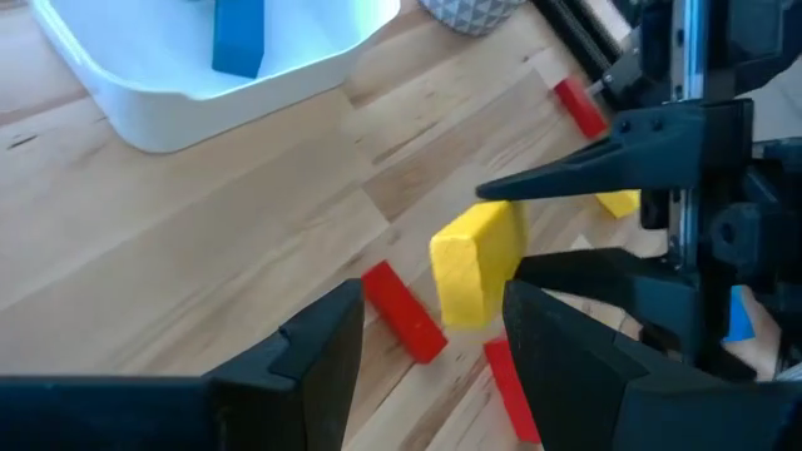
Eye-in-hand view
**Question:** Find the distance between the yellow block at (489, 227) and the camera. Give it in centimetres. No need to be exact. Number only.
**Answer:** 14

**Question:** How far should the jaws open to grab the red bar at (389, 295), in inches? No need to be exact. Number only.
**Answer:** 1

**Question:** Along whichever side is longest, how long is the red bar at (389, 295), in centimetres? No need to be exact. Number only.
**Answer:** 8

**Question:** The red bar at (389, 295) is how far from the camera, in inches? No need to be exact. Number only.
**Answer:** 11

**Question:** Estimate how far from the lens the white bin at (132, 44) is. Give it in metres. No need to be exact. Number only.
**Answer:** 0.27

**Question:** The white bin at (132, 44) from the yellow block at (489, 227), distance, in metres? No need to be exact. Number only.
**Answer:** 0.27

